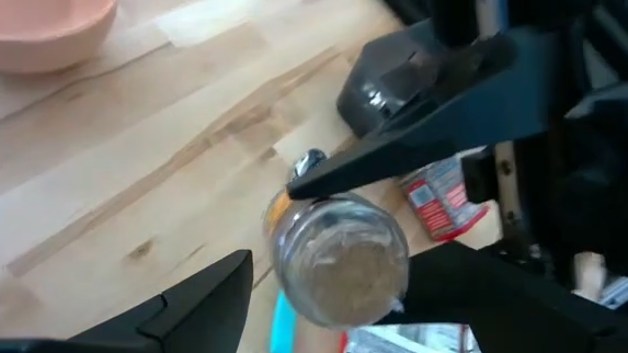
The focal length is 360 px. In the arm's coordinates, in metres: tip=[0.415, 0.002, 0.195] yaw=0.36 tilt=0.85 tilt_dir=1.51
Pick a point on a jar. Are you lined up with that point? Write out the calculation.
Jar: at (340, 260)
Where the gripper would land if lowered straight down: (356, 262)
Gap right in the picture ≈ -0.013 m
Gap up in the picture ≈ -0.004 m
Picture right, in the arm's axes = (cos(yaw), sin(yaw)) = (cos(0.36), sin(0.36)) = (0.936, 0.352)
Picture up, in the arm's axes = (-sin(yaw), cos(yaw)) = (-0.352, 0.936)
Move = gap right · picture right + gap up · picture up = -0.013 · (0.936, 0.352) + (-0.004) · (-0.352, 0.936) = (-0.011, -0.008) m
Goal = tip + move = (0.415, 0.002) + (-0.011, -0.008) = (0.404, -0.006) m
Length of the move = √((-0.011)² + (-0.008)²) = 0.014 m
Lined up (within 0.02 m)? 0.014 < 0.02, so yes
